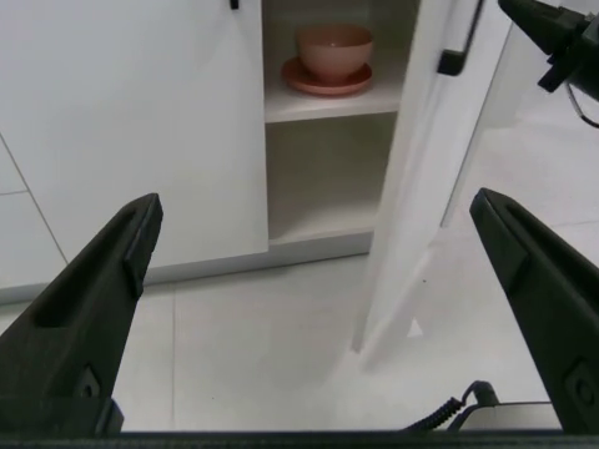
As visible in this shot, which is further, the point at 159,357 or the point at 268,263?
the point at 268,263

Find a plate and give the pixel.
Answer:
(322, 85)

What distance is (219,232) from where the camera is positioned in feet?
2.574

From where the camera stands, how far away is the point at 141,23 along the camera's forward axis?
53.6 cm

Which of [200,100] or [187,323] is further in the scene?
[187,323]

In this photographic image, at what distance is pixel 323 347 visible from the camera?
0.816m

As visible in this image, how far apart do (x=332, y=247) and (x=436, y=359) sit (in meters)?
0.327

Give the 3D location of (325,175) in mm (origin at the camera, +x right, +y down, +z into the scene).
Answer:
(64, -119, 1011)

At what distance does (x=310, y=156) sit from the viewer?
105.0cm

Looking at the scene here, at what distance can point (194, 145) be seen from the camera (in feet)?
2.166

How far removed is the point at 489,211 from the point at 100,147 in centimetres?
63.8

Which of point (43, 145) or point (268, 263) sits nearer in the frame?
point (43, 145)

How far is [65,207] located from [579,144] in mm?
1534

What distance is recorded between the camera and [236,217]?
77.0 centimetres

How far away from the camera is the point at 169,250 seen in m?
0.787

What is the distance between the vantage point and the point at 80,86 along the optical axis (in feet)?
1.872

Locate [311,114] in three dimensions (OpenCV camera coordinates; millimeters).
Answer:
(21, -187, 699)

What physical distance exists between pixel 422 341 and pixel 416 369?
6.6cm
